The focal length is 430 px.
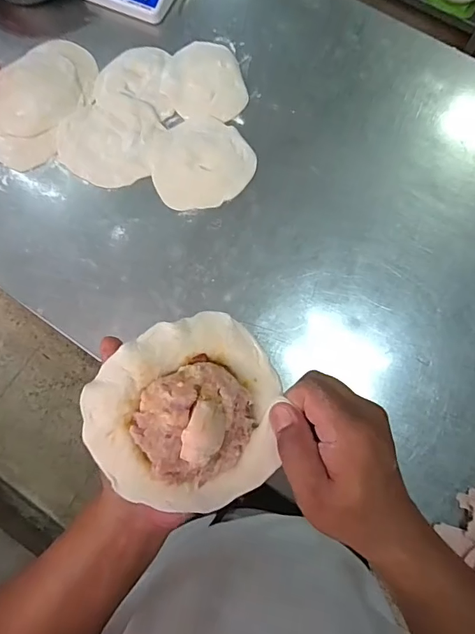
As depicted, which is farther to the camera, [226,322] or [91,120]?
[91,120]

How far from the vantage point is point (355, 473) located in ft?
0.875

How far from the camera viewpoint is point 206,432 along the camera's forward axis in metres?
0.283

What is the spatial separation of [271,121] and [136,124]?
0.206 meters

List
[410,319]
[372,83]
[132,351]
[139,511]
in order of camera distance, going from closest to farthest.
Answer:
1. [132,351]
2. [139,511]
3. [410,319]
4. [372,83]

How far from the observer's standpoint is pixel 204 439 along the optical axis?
28.3cm

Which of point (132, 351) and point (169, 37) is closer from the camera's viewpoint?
point (132, 351)

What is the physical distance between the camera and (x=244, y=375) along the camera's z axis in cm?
31.6

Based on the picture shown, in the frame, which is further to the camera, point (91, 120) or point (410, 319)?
point (91, 120)

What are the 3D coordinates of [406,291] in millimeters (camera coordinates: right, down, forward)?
(235, -36, 580)

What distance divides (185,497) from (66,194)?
19.82 inches

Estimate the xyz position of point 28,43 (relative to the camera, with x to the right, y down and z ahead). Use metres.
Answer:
(-0.349, -0.458, 0.702)

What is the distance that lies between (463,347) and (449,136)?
1.037ft

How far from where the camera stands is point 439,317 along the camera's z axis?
571 millimetres

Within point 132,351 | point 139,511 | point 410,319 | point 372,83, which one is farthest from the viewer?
point 372,83

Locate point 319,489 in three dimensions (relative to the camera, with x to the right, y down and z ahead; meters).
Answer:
(0.052, 0.107, 0.273)

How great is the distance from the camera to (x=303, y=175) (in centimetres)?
61.3

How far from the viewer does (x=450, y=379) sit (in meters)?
0.552

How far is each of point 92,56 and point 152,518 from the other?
686 millimetres

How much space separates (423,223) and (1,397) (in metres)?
1.489

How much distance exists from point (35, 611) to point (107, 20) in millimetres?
800

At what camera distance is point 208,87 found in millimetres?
645

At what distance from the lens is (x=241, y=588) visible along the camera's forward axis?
1.121 ft
